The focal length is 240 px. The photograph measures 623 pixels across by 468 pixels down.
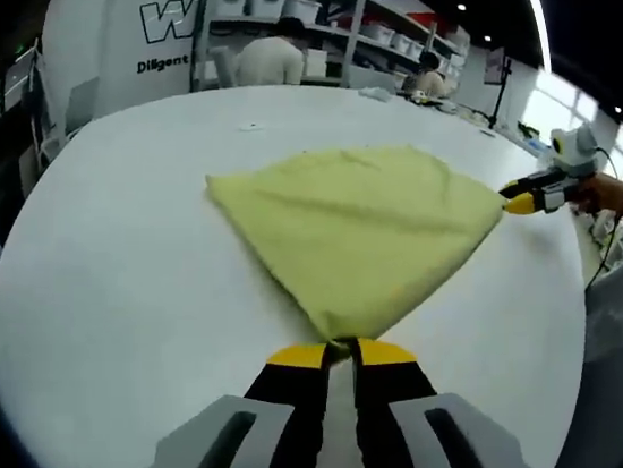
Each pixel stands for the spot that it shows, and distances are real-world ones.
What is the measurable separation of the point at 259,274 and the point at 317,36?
3.19 metres

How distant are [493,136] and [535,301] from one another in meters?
1.33

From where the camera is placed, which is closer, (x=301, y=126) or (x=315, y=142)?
(x=315, y=142)

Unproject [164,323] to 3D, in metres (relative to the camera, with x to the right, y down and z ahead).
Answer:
(-0.092, 0.054, 0.122)

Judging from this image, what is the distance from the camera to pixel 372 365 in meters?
0.08

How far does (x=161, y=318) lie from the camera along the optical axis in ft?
0.41

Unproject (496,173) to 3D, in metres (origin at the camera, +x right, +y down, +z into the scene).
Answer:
(0.440, -0.147, 0.438)

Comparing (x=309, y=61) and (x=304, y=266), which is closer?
(x=304, y=266)

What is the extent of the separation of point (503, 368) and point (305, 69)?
2.56 m

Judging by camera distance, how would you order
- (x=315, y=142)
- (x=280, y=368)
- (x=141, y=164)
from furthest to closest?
(x=315, y=142)
(x=141, y=164)
(x=280, y=368)

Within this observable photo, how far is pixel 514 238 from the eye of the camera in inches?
9.29

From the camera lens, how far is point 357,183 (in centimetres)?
25.3

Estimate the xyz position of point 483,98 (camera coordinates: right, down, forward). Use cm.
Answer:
(326.4, -269.0, 322.6)

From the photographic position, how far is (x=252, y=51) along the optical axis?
1.17m

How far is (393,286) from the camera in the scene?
15.2 cm

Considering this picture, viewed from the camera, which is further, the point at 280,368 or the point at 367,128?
the point at 367,128

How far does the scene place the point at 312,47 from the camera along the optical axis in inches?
91.03

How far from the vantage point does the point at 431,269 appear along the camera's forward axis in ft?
0.54

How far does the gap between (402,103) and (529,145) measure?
102.00 inches

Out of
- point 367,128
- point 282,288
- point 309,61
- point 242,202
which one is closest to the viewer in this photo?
point 282,288

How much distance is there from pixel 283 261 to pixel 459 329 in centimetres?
13.4

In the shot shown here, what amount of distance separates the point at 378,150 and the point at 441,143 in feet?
0.97

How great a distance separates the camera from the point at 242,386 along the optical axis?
10.3 centimetres
